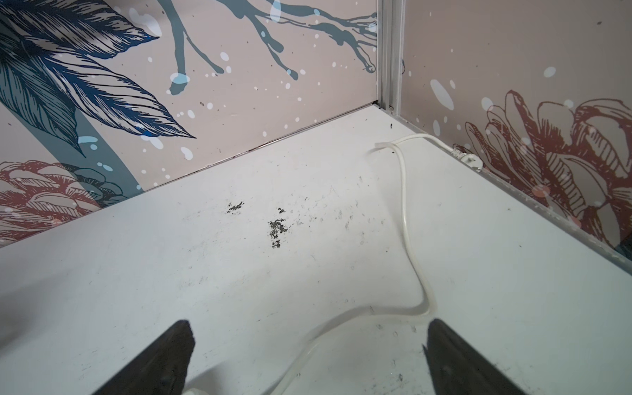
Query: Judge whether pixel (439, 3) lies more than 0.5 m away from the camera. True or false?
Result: false
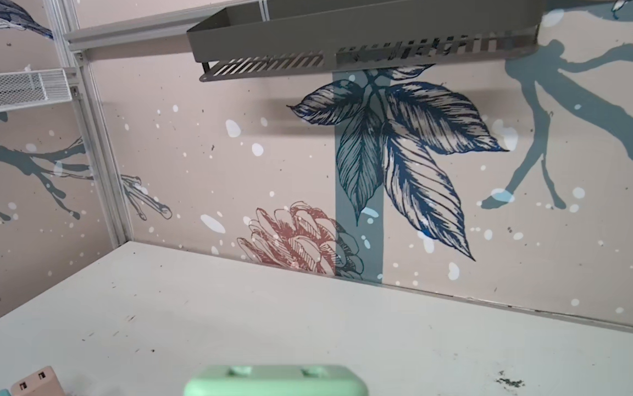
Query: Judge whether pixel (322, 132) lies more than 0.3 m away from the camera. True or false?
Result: true
